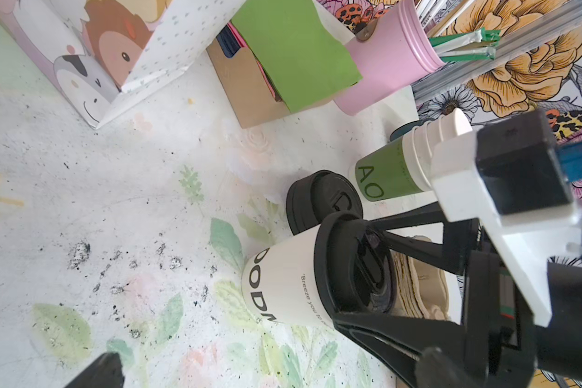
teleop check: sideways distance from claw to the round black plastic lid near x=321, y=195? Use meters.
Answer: Right by 0.059 m.
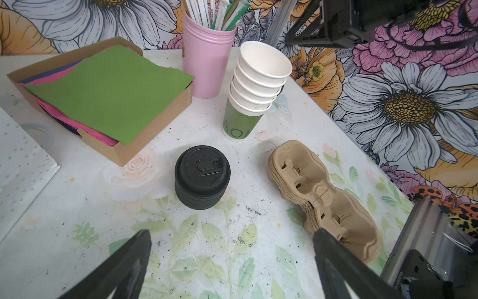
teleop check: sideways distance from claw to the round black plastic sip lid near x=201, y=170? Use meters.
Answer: Left by 0.046 m.
